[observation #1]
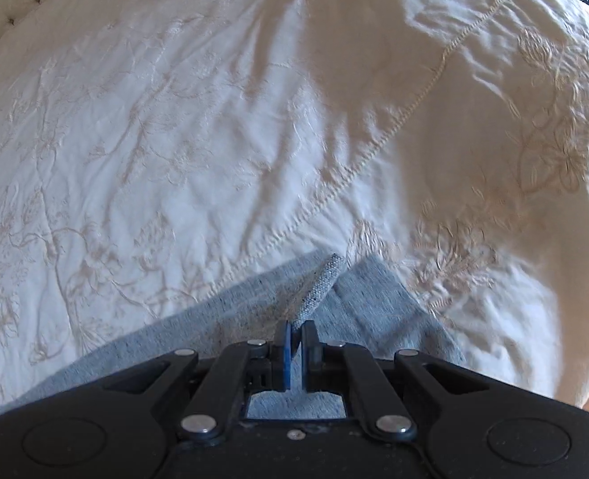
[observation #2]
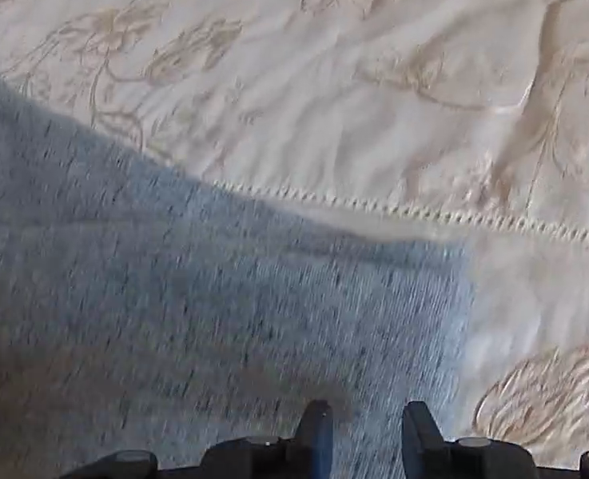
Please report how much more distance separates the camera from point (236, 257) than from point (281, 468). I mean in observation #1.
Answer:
approximately 0.264 m
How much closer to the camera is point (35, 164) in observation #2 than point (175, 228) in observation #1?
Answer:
0.045 m
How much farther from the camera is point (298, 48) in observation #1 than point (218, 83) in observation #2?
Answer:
0.066 m
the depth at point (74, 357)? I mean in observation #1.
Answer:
approximately 0.285 m
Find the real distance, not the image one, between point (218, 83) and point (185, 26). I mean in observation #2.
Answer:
approximately 0.070 m
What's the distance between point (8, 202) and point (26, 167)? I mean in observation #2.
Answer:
approximately 0.021 m
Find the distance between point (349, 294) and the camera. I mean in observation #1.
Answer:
approximately 0.270 m
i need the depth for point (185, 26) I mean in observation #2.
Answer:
approximately 0.365 m
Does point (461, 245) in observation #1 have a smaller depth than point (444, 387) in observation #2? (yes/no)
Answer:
no
